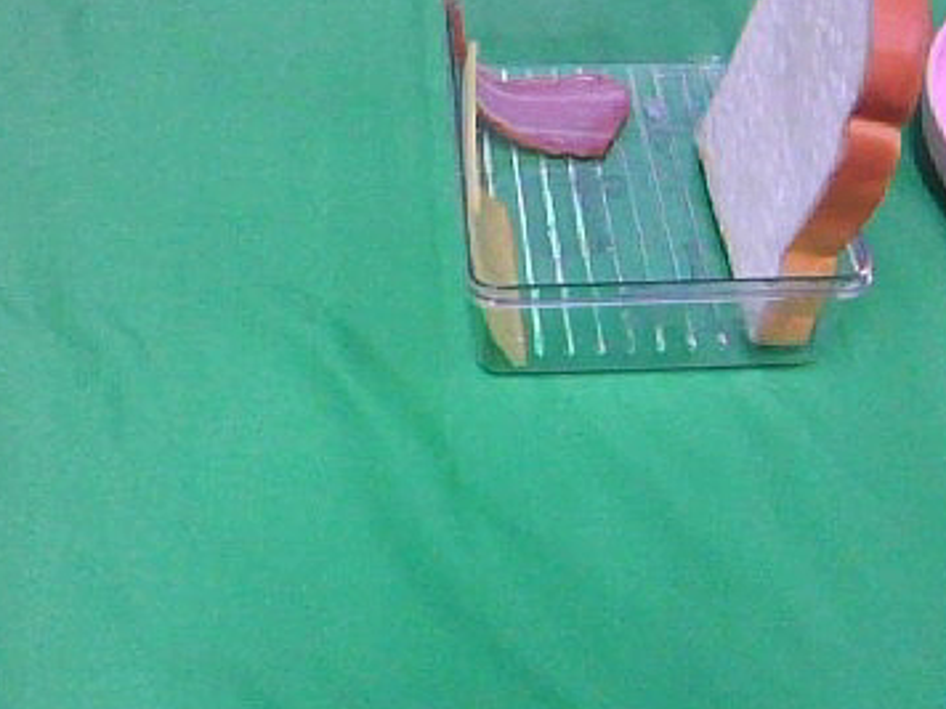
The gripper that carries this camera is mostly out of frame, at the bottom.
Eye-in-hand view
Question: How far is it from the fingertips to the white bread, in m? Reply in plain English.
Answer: Around 0.343 metres, I'd say.

